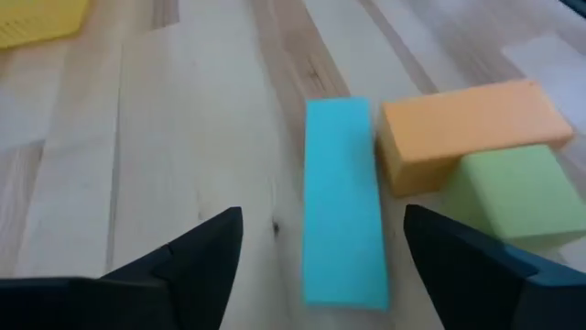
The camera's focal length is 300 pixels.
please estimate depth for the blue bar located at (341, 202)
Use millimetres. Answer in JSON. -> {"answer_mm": 115}
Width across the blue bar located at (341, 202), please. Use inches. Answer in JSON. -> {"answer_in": 1.1}
